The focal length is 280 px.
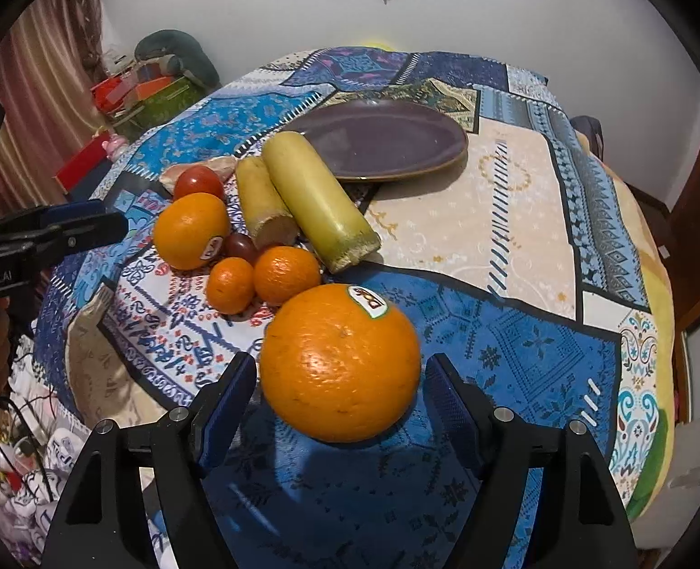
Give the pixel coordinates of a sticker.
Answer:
(369,302)

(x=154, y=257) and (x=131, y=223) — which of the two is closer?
(x=154, y=257)

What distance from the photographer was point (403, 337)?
103 millimetres

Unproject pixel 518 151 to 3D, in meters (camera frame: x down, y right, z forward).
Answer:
(-0.143, 0.182, 0.238)

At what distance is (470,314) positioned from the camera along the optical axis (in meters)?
0.148

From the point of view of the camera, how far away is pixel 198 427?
0.064 metres

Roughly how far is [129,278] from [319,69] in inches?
19.61

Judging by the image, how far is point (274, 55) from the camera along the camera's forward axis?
1048mm

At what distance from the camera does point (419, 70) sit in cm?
42.9

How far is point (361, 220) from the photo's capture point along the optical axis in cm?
15.7

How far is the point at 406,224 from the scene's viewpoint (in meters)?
0.190

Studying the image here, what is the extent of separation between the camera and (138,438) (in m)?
0.057

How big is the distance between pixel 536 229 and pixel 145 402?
0.291 meters

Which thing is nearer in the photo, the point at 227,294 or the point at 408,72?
the point at 227,294

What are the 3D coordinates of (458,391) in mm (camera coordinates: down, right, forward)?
(35, 36, 84)

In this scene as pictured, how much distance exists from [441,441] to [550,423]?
0.218 ft

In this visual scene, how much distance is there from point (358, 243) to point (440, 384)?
86mm

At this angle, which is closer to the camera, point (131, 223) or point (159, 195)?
point (131, 223)
